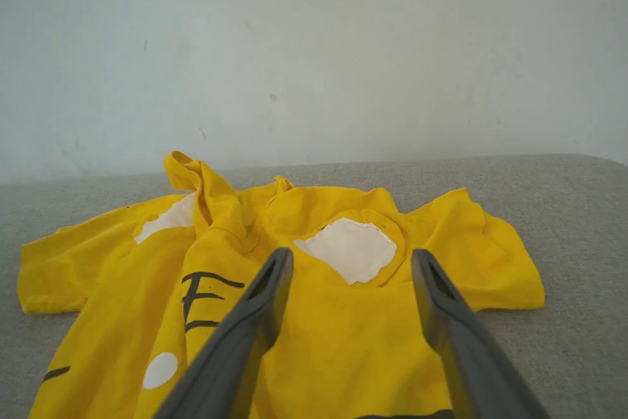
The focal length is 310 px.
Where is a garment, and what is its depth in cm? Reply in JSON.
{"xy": [151, 266], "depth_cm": 20.7}
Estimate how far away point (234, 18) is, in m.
0.361
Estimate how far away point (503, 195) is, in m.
0.288
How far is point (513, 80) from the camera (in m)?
0.380
